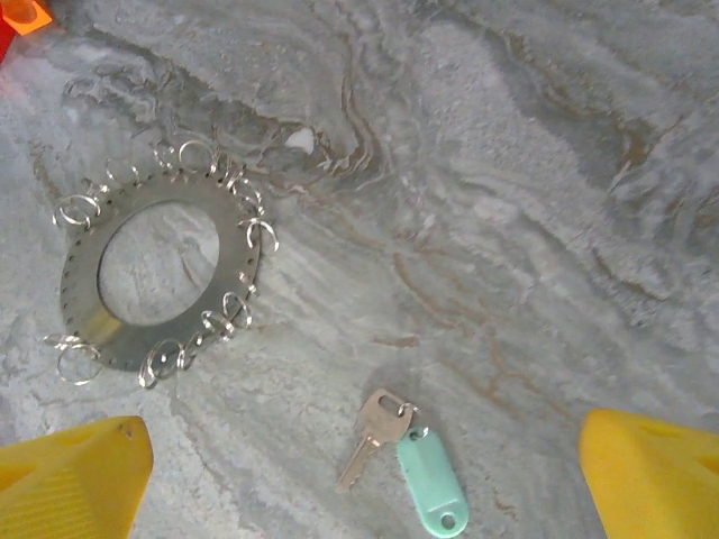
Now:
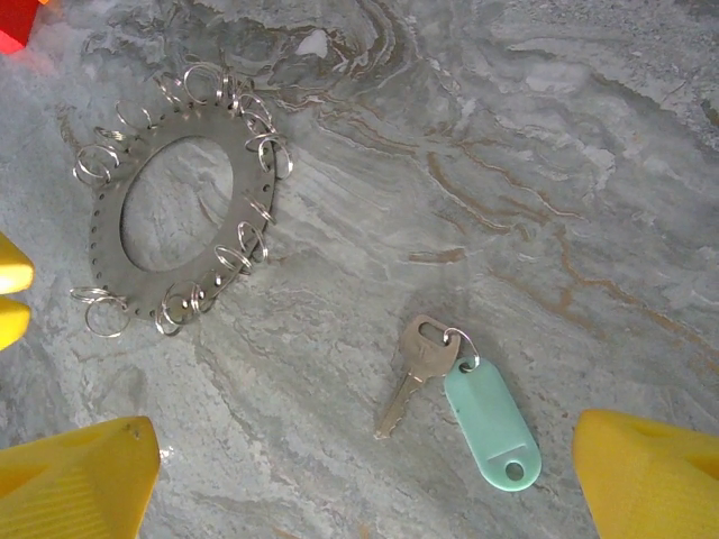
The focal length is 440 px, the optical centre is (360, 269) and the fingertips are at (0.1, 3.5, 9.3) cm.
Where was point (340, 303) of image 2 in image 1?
[312, 372]
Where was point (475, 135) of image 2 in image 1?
[433, 245]
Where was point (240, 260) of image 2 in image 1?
[224, 325]
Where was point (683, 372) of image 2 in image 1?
[570, 448]
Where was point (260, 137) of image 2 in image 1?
[251, 220]
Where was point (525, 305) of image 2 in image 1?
[462, 388]
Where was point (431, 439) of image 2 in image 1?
[384, 493]
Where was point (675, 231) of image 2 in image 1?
[571, 342]
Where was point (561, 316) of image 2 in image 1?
[489, 399]
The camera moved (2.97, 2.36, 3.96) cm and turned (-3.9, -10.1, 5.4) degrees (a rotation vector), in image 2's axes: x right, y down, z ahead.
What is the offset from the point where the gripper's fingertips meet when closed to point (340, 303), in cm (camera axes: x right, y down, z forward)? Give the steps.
Same point in image 1: (312, 372)
Lens distortion: small
Corrected for the turn = (312, 372) rotated by (3.9, 10.1, -5.4) degrees = (398, 341)
Shift in x = 398 - 340 = 58 px
Pixels from centre = 398 - 360 = 38 px
Depth = (focal length · move right - pixels from centre · move ahead) / shift = (440 · 2.97 - 38 · 3.96) / 58 = (1306.8 - 150.48) / 58 = 1156.32 / 58 = 19.9 cm
Right of the camera = (x - centre x) · depth / focal length = (340 - 360) · 19.9 / 440 = -0.9 cm
Down from the camera = (y - centre y) · depth / focal length = (303 - 269) · 19.9 / 440 = 1.5 cm
Offset = (right, down, depth) - fingertips = (-0.9, 1.5, 19.9) - (0.1, 3.5, 9.3) = (-1.0, -2.0, 10.6) cm
Would the fingertips close on that exact spot? no
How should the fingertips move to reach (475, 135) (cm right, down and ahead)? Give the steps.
Same point in image 1: (433, 245)
Lens distortion: small
Corrected for the turn = (433, 245) rotated by (3.9, 10.1, -5.4) degrees = (512, 202)
Shift in y = 202 - 135 = 67 px
Pixels from centre = 202 - 269 = -67 px
Depth = (focal length · move down - pixels from centre · move ahead) / shift = (440 · 2.36 - (-67) · 3.96) / 67 = (1038.4 - (-265.32)) / 67 = 1303.72 / 67 = 19.5 cm
Right of the camera = (x - centre x) · depth / focal length = (475 - 360) · 19.5 / 440 = 5.1 cm
Down from the camera = (y - centre y) · depth / focal length = (135 - 269) · 19.5 / 440 = -5.9 cm
Offset = (right, down, depth) - fingertips = (5.1, -5.9, 19.5) - (0.1, 3.5, 9.3) = (5.0, -9.4, 10.2) cm
Would the fingertips close on that exact spot? no
